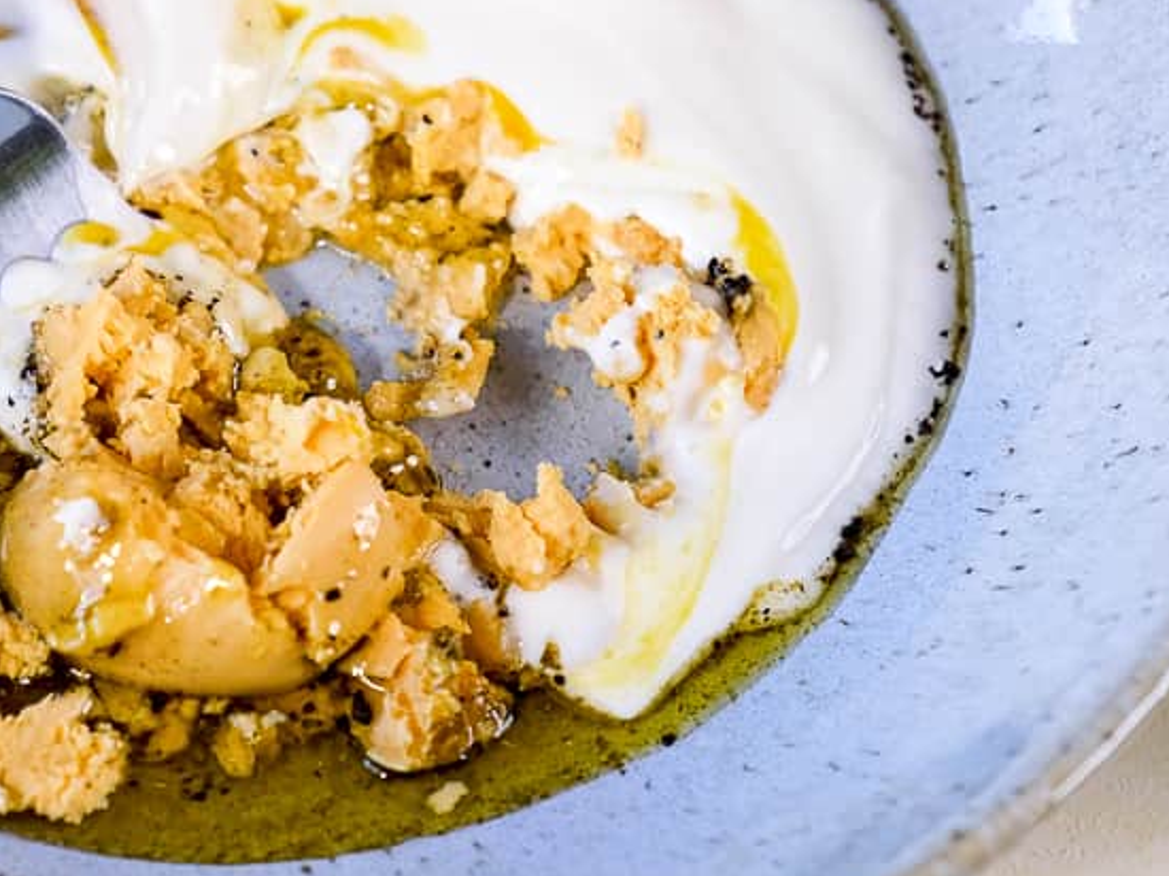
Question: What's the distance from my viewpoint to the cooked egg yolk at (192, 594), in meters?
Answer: 0.299

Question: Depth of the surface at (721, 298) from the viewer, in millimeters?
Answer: 329

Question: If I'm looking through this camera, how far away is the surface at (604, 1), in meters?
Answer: 0.339

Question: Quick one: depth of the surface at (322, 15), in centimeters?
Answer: 34.2

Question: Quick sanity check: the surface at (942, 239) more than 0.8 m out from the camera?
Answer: No

